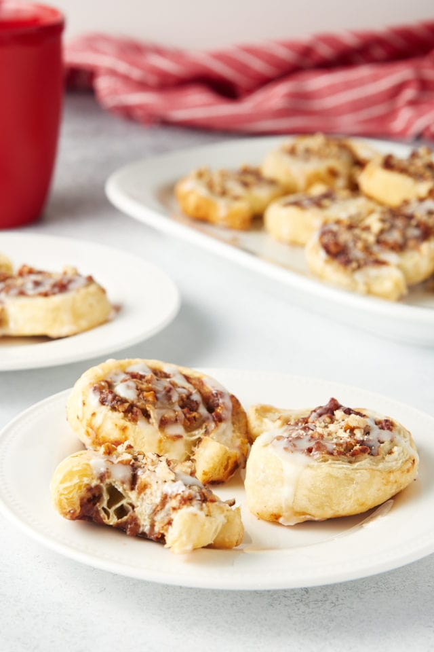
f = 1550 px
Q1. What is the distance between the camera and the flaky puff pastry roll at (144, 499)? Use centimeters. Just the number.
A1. 56.9

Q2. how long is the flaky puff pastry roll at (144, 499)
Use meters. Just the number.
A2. 0.072

